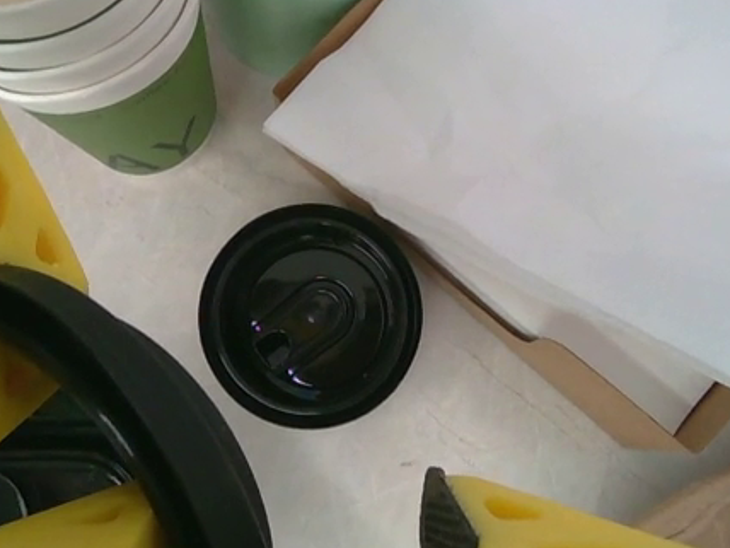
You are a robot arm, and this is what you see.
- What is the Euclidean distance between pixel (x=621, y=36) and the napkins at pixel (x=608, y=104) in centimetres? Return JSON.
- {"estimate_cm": 3.3}
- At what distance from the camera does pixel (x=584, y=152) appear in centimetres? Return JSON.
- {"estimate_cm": 27.4}
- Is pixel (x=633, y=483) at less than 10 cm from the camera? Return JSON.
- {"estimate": false}
